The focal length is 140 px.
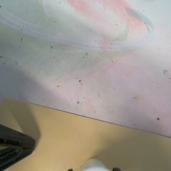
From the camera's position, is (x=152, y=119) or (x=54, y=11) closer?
(x=152, y=119)

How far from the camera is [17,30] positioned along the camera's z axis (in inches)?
8.14

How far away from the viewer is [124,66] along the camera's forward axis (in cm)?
18.7

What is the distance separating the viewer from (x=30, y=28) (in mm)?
209

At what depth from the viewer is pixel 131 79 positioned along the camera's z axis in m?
0.18

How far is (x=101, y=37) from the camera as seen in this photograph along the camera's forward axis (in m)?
0.21

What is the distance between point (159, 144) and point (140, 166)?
3.2cm

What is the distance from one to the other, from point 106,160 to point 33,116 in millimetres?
91

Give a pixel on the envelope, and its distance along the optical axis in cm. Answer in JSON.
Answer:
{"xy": [104, 138], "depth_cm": 14.8}

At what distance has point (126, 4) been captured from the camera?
0.23 metres

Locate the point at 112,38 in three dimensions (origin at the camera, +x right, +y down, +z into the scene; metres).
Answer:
(0.039, -0.062, 0.205)

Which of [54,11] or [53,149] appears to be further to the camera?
[54,11]

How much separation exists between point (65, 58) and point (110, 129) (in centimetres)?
10.3

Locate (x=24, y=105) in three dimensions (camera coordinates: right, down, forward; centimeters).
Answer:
(-6.9, 2.2, 16.3)

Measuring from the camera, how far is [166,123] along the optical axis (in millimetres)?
156

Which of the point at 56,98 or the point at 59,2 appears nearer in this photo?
the point at 56,98

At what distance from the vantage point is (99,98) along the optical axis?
168 mm

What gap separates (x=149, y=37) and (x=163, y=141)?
0.14 m
